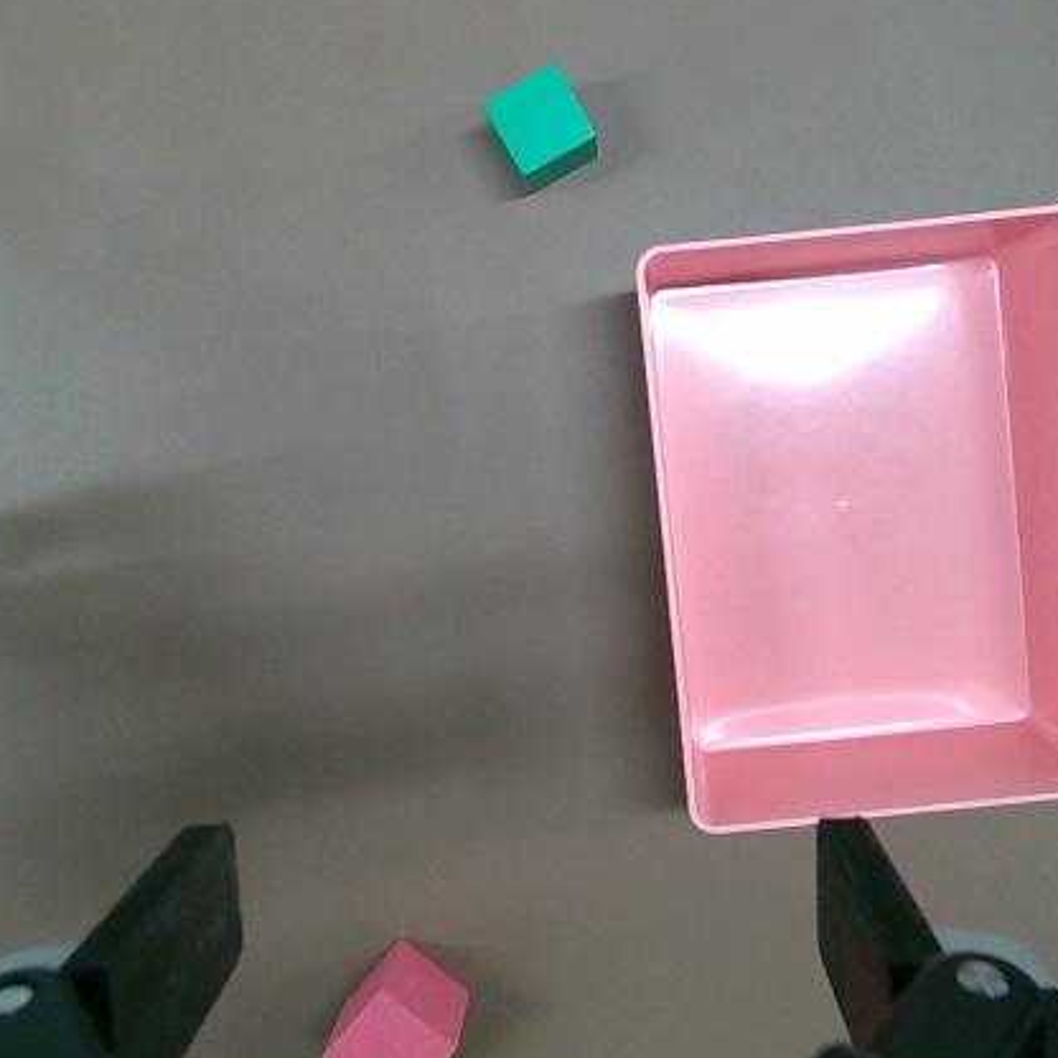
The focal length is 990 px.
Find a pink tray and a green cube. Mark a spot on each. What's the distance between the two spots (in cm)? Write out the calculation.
Pink tray: at (878, 395), depth ≈ 61.7 cm
Green cube: at (540, 118), depth ≈ 56.6 cm
Gap across the image ≈ 26.1 cm
Depth gap = 61.7 − 56.6 = 5.1 cm
Total distance = √(gap across the image² + depth gap²) = √(26.1² + 5.1²) = 26.6 cm
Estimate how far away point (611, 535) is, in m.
0.63
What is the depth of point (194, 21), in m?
0.61
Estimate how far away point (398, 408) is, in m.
0.62
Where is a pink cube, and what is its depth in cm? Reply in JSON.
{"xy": [398, 1031], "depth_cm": 59.1}
